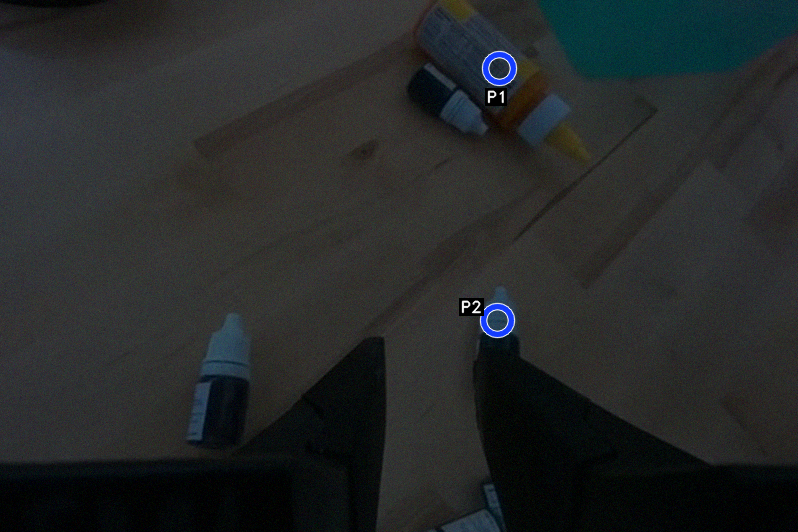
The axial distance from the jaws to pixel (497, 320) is 10 cm.
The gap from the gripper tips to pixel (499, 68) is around 20 cm.
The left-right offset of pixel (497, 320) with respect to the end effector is 4 cm right.
